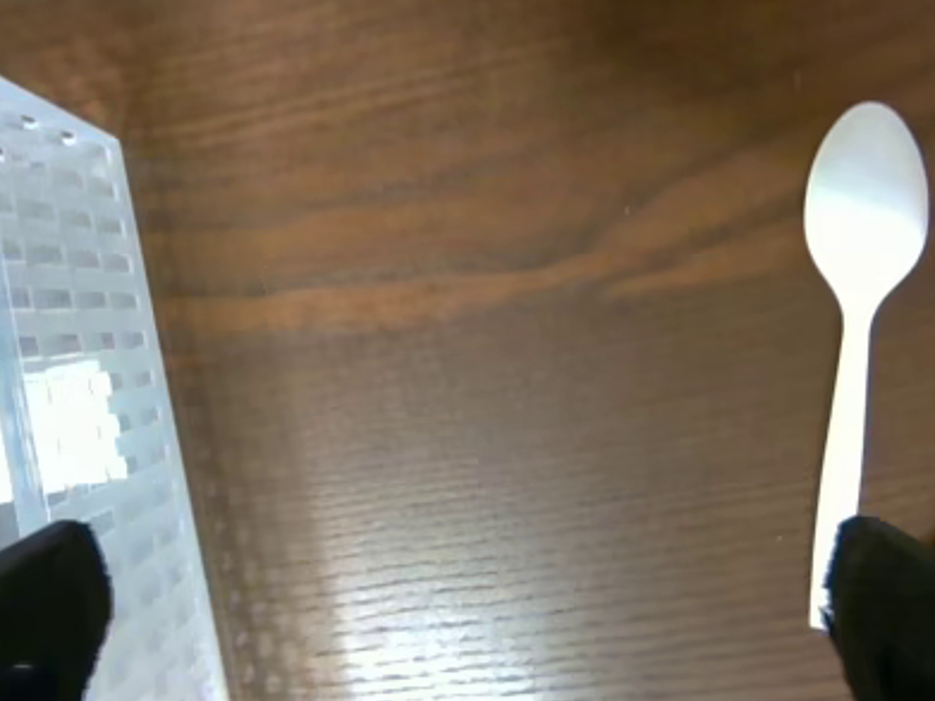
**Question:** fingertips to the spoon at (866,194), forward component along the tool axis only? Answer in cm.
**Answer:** 16.6 cm

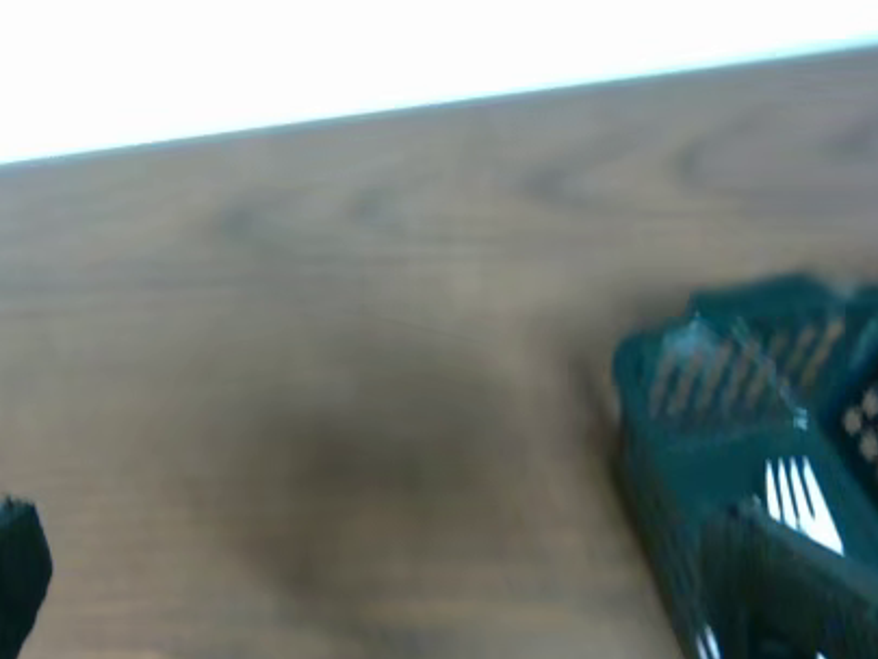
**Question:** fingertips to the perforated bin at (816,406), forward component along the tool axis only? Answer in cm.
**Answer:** 19.5 cm

